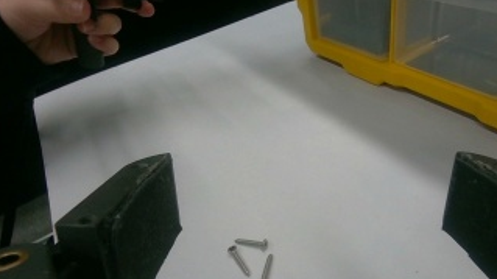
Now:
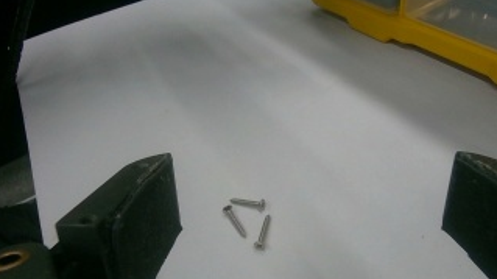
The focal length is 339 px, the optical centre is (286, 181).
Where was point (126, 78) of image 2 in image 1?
[136, 125]
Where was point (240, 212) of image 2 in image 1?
[244, 252]
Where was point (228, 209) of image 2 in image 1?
[232, 249]
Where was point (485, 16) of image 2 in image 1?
[467, 60]
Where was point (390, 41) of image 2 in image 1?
[383, 84]
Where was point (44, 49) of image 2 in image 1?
[60, 99]
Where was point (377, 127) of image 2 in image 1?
[373, 165]
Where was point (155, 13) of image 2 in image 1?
[163, 63]
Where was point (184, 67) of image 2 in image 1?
[190, 113]
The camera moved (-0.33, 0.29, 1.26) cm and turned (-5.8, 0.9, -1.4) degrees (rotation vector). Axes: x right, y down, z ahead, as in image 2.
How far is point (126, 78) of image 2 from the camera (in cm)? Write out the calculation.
In image 1: (136, 125)
Lens distortion: small
Corrected for the turn = (136, 125) rotated by (5.8, -0.9, 1.4) degrees = (128, 85)
Shift in y = 85 − 78 = 7 px, too small to triangulate
Estimated depth ≈ 36.0 cm
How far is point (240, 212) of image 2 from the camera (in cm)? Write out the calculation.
In image 1: (244, 252)
Lens distortion: small
Corrected for the turn = (244, 252) rotated by (5.8, -0.9, 1.4) degrees = (238, 216)
Shift in y = 216 − 212 = 4 px, too small to triangulate
Estimated depth ≈ 21.4 cm
